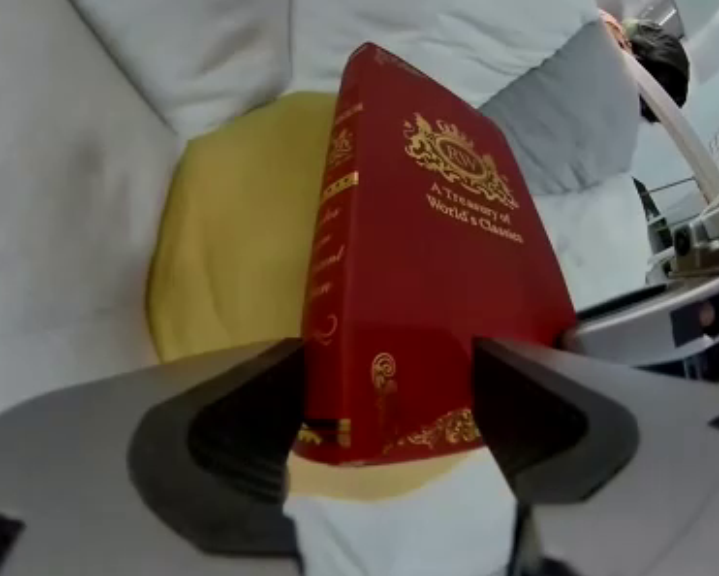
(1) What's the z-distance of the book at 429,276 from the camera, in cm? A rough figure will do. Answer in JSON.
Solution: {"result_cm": 11}
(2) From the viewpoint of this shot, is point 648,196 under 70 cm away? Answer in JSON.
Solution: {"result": false}
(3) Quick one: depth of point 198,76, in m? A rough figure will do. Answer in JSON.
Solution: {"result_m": 0.16}
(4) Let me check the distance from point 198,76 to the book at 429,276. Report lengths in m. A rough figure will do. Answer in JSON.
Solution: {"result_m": 0.21}
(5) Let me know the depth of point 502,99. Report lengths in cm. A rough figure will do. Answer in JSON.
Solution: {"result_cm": 31}
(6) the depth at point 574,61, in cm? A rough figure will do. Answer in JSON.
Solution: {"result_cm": 25}
